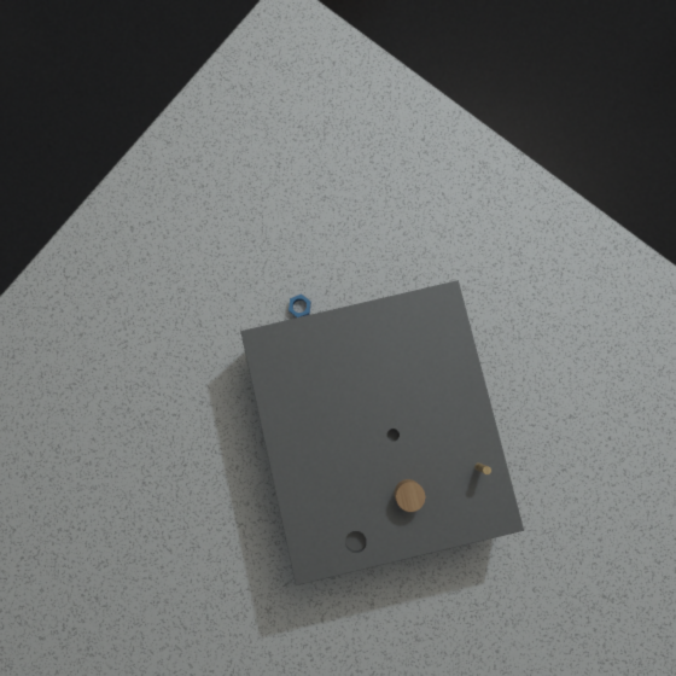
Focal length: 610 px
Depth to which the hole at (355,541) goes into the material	7 mm
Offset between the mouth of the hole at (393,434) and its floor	9 mm
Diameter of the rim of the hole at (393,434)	8 mm
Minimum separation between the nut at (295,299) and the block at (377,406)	10 mm
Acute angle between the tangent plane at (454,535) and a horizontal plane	0°
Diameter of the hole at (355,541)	14 mm
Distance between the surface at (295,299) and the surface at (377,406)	117 mm
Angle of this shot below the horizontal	83°
